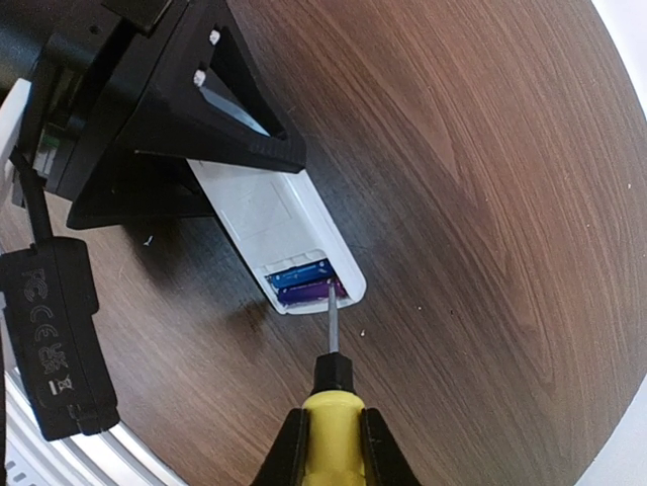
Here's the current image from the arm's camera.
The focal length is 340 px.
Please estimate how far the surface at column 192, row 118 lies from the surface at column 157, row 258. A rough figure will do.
112 millimeters or so.

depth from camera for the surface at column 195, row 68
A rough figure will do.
80 millimeters.

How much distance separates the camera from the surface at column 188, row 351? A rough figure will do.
Estimated at 173 millimeters.

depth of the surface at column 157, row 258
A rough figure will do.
168 millimeters from the camera.

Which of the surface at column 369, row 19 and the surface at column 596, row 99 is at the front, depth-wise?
Should be the surface at column 369, row 19.

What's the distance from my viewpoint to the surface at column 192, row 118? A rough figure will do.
I'd estimate 80 millimeters.

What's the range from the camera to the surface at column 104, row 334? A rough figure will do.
Maybe 158 millimeters.

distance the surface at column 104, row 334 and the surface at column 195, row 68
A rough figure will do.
Just about 154 millimeters.

